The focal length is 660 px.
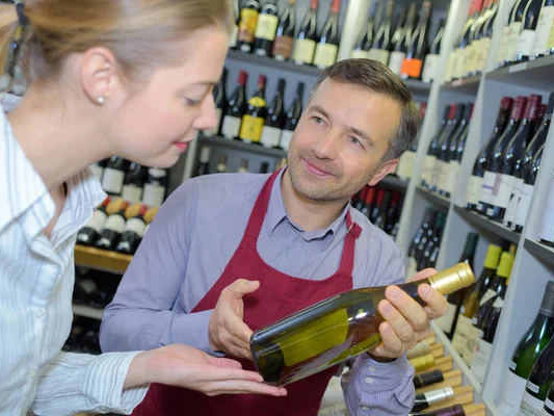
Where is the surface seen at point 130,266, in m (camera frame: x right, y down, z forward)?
(-0.33, 0.13, 1.49)

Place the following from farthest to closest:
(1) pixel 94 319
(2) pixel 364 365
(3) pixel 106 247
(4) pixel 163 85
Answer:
(1) pixel 94 319 → (3) pixel 106 247 → (2) pixel 364 365 → (4) pixel 163 85

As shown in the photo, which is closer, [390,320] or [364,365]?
[390,320]

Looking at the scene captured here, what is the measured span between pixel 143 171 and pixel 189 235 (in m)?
2.31

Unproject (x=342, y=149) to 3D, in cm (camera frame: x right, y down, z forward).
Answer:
(15, -14, 157)

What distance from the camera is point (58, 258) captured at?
919 mm

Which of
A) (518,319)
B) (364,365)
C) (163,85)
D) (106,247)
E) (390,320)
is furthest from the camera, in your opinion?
(106,247)

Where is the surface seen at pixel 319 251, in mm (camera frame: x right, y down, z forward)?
(101, 103, 1575)

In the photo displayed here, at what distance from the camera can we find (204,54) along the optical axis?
0.90 meters

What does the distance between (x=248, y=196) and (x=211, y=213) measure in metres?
0.11

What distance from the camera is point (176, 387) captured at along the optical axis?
4.78 ft

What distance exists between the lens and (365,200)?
3620 millimetres

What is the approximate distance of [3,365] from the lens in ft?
2.80

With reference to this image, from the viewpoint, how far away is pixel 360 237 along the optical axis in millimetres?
1620

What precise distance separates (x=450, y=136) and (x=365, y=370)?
6.60ft

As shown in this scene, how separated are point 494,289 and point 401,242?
1178mm

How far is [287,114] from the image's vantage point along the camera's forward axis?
387 cm

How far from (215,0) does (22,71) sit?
0.30 meters

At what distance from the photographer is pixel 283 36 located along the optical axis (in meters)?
3.54

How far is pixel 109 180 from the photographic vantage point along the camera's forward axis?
352cm

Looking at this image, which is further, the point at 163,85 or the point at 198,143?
the point at 198,143

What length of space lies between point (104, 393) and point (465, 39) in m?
2.57
